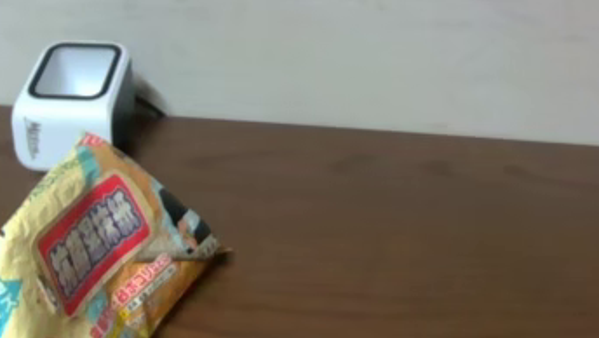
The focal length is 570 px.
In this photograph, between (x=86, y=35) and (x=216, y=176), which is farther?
(x=86, y=35)

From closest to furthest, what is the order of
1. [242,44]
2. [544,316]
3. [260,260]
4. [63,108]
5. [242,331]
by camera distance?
[242,331] → [544,316] → [260,260] → [63,108] → [242,44]

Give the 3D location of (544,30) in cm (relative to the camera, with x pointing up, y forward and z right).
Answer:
(13.4, 57.3, 23.9)

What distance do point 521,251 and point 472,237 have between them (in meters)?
0.036

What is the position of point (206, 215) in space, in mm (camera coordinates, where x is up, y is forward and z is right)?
(-38, 453, -76)

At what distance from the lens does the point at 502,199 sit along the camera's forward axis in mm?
498

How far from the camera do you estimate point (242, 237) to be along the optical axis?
16.79 inches

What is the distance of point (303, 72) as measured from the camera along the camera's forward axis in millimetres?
606

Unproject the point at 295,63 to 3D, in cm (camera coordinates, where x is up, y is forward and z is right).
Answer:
(10.9, 60.2, -0.5)

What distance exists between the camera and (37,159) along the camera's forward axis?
0.493 m

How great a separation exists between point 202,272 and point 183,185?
0.128 m

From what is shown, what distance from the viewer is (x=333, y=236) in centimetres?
43.5

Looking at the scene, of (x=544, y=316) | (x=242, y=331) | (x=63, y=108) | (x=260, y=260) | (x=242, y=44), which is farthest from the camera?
(x=242, y=44)

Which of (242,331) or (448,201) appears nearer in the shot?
(242,331)

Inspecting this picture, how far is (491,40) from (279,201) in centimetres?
27.9

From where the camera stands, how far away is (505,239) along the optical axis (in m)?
0.441

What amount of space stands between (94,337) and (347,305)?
162 millimetres

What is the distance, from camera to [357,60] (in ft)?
1.955

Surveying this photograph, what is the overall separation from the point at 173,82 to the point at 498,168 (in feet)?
1.143

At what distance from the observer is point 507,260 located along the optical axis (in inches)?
16.33

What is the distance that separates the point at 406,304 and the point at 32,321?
0.229 m

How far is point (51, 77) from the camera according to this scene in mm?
513

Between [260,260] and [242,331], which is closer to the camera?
[242,331]
